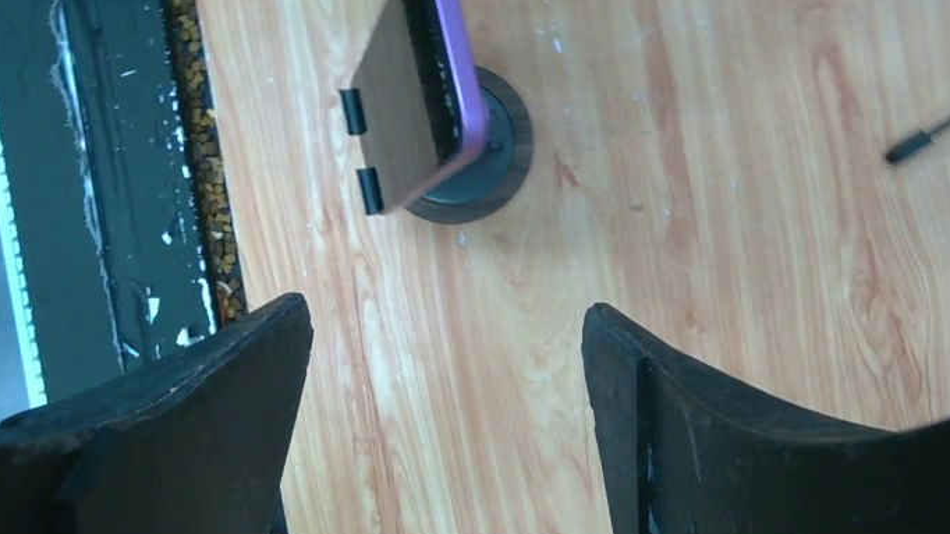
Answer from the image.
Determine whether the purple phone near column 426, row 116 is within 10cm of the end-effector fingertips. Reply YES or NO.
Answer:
YES
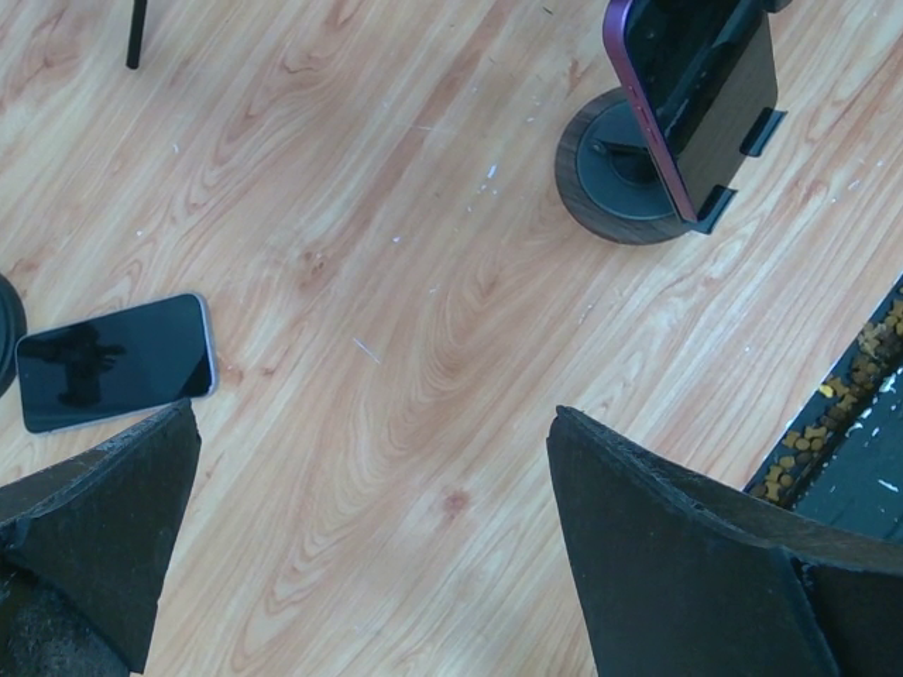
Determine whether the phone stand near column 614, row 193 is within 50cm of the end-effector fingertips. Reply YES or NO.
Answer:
YES
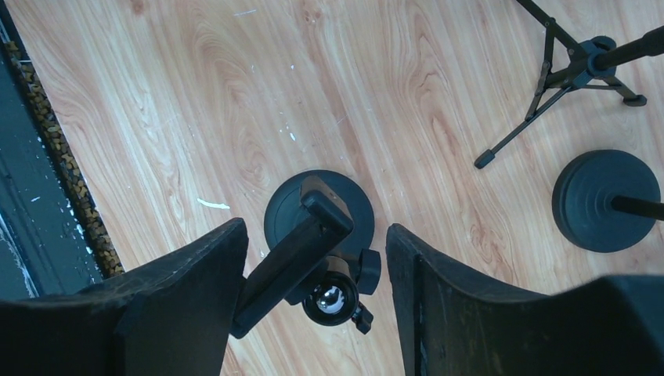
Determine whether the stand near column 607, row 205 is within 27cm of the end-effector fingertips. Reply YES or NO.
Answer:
NO
